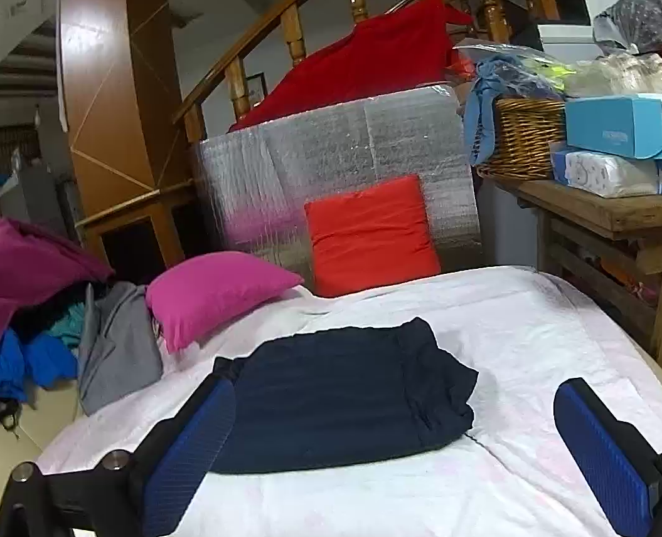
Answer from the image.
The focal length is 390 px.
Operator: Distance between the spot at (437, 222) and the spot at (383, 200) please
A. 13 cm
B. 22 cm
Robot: B.
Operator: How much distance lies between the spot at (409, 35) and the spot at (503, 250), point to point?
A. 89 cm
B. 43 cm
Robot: A.
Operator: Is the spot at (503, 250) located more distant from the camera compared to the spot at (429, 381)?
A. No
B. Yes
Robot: B.
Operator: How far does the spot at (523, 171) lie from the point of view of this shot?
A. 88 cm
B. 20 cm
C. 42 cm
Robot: A.
